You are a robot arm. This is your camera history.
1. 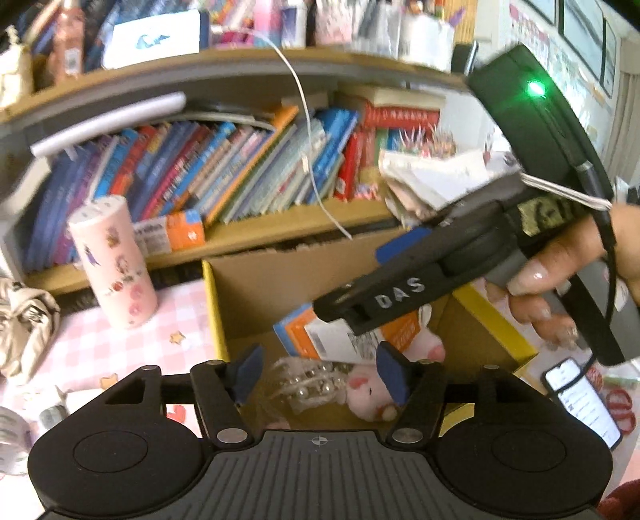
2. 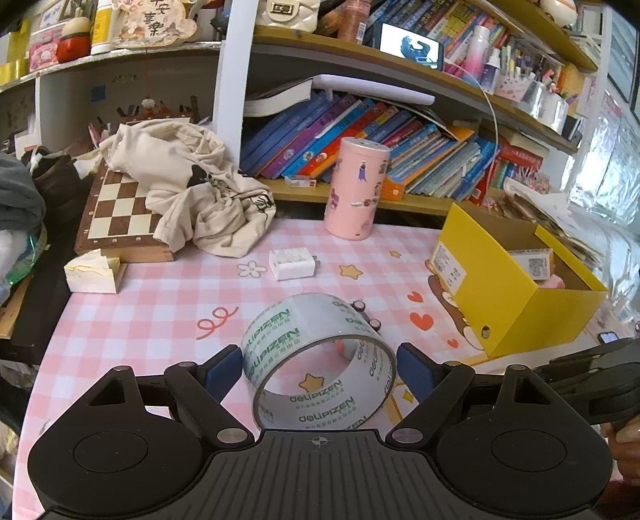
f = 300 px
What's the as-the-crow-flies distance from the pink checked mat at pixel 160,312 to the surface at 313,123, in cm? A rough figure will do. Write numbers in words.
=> Forty-four centimetres
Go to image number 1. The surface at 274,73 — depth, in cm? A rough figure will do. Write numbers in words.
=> Forty-six centimetres
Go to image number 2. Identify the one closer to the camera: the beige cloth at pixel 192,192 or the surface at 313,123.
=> The beige cloth at pixel 192,192
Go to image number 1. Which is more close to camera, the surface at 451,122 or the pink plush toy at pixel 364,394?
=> The pink plush toy at pixel 364,394
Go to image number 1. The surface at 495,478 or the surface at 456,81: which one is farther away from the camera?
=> The surface at 456,81
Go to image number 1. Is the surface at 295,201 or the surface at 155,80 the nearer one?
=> The surface at 155,80
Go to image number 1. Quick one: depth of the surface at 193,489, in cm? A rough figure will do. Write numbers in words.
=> Four centimetres
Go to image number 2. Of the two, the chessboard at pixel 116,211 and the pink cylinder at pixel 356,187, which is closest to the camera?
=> The chessboard
